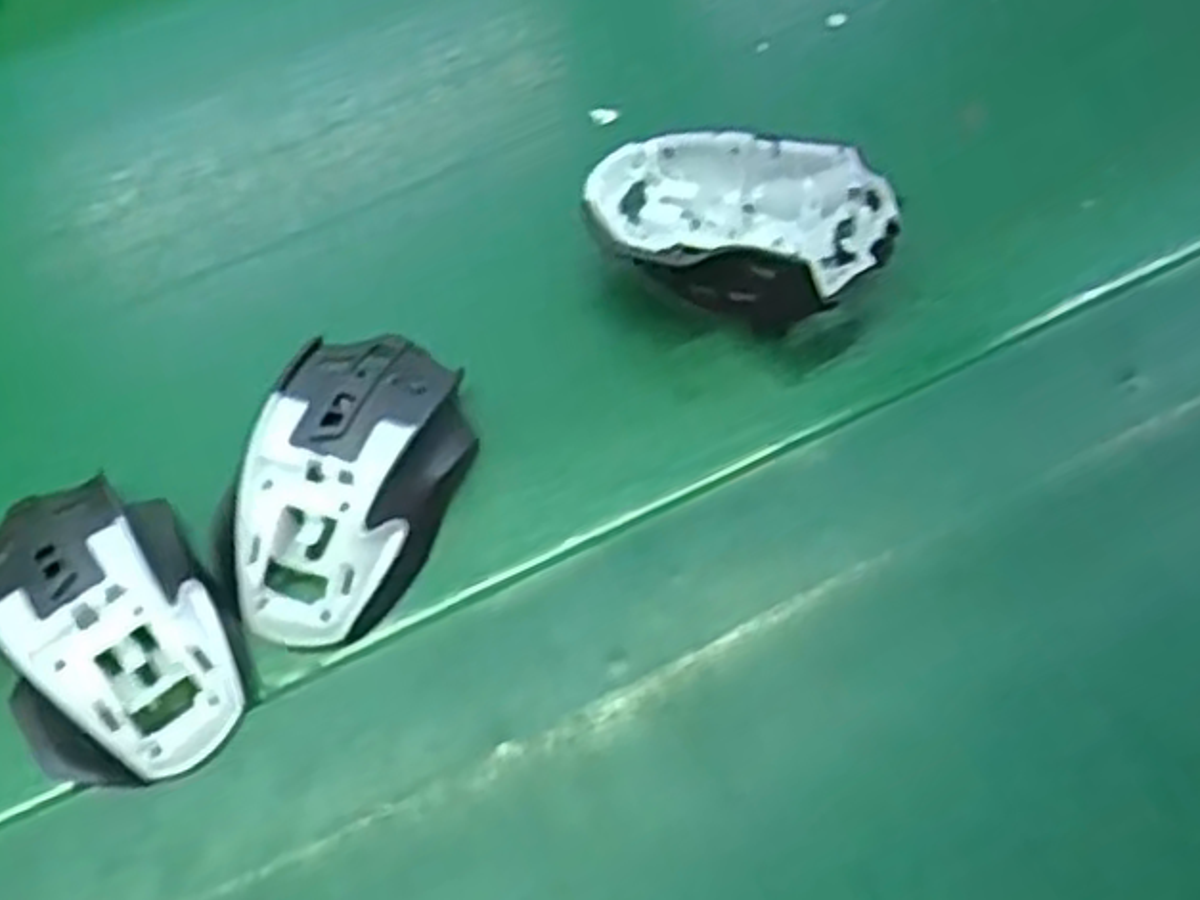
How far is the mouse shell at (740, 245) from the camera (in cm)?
47.1
